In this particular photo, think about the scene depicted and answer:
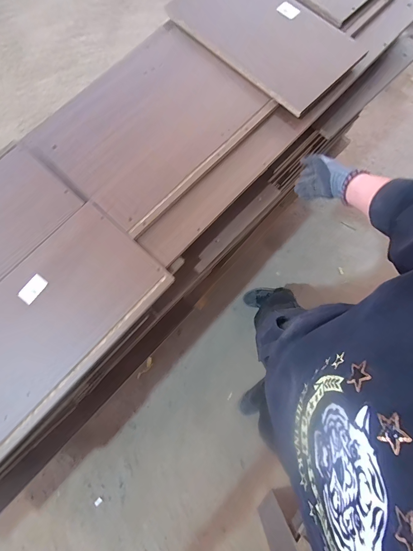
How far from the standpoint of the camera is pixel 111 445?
1321 millimetres

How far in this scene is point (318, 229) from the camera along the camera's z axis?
1.567 meters

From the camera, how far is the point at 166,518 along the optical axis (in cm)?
126.3

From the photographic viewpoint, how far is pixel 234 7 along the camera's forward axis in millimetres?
860

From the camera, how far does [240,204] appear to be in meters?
0.840

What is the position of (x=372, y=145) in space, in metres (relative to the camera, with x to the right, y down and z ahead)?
(1.065, -0.837, 1.786)

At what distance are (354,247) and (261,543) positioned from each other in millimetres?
1461

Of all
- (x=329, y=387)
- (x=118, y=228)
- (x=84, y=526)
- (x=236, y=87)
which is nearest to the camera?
(x=329, y=387)

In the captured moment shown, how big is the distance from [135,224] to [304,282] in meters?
1.139

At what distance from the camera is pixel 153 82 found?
2.614ft

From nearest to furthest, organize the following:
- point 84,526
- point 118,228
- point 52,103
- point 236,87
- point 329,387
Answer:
point 329,387 < point 118,228 < point 236,87 < point 84,526 < point 52,103

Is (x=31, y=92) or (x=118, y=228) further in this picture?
(x=31, y=92)

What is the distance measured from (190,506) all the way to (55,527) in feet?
2.102

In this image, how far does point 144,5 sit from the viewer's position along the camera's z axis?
6.286 feet

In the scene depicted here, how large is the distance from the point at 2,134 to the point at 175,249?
1.736 metres

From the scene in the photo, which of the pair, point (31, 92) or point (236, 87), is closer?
point (236, 87)

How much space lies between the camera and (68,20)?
192.1cm

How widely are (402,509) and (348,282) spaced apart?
4.864 ft

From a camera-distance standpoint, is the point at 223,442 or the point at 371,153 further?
the point at 371,153

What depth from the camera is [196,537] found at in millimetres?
1226

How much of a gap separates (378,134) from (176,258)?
1.819 metres

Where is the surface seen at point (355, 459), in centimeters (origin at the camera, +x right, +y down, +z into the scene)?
(12.8, 15.7, 23.7)

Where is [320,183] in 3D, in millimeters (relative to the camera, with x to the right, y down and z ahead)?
(276, -222, 672)
